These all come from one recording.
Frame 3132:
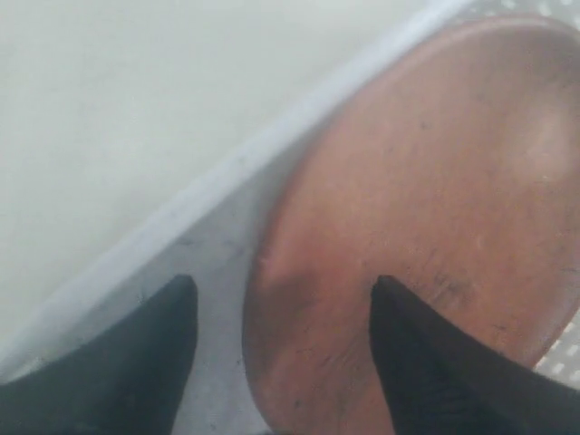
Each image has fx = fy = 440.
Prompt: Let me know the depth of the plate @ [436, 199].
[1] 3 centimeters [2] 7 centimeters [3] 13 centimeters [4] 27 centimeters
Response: 3

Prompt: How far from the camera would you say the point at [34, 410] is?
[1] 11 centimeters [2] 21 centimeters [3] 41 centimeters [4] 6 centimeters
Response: 4

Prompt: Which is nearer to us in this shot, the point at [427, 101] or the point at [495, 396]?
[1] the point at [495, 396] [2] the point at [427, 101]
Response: 1

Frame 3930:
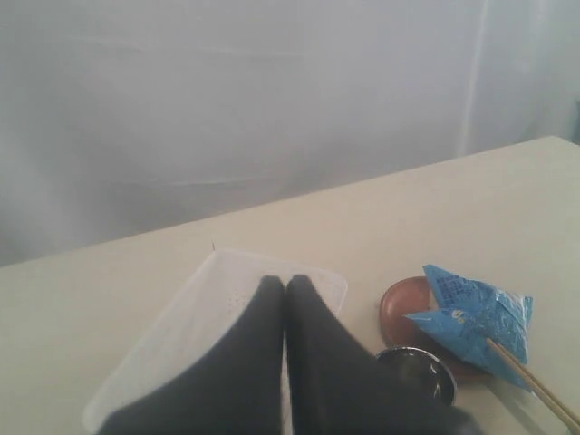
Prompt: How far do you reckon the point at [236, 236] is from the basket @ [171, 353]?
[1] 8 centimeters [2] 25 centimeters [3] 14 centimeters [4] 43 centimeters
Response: 2

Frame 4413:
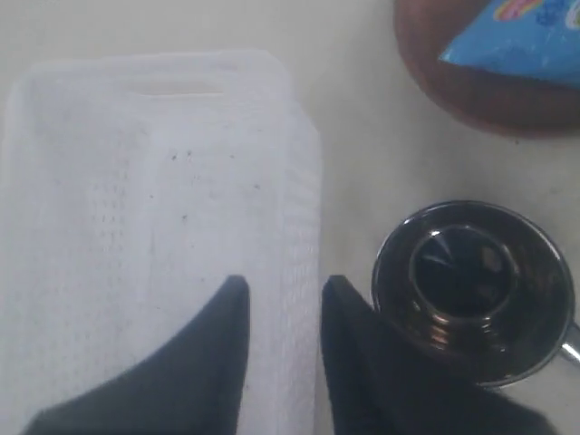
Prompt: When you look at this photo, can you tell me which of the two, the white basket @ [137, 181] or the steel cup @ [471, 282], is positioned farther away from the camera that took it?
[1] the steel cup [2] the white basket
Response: 2

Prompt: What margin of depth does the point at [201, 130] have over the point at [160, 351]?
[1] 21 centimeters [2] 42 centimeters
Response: 1

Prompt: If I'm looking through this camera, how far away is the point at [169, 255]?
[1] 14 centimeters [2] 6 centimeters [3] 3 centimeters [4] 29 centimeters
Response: 4

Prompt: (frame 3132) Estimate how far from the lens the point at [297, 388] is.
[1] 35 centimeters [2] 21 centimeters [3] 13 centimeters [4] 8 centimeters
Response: 3

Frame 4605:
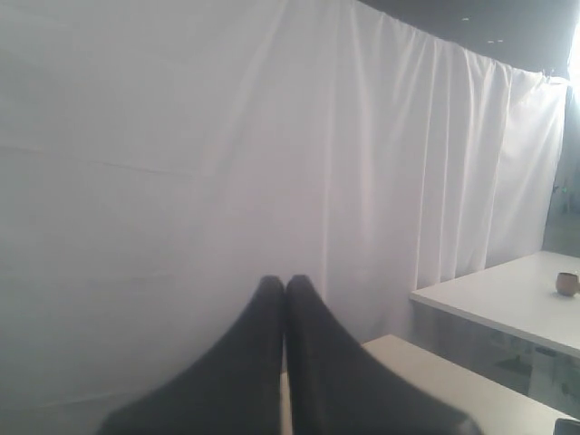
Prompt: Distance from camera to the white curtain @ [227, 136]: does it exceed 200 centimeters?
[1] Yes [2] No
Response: 2

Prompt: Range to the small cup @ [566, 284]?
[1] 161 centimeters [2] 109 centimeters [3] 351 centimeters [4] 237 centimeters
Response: 1

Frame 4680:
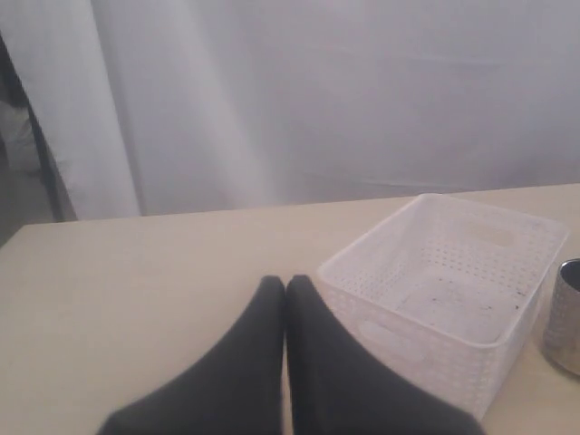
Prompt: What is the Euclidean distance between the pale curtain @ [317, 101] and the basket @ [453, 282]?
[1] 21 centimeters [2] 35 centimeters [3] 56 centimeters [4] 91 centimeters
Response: 3

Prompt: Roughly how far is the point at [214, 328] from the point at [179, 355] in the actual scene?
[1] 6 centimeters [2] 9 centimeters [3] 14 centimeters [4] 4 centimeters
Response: 4

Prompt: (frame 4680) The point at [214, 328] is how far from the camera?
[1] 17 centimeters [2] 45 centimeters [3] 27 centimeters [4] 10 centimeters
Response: 2

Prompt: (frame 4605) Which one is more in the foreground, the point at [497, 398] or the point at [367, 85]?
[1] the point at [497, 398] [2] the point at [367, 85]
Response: 1

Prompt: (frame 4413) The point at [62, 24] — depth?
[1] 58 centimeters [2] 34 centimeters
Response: 2

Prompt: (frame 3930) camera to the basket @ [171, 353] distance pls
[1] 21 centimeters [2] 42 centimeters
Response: 2

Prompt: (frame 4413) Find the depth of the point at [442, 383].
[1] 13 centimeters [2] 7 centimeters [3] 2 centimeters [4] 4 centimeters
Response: 2

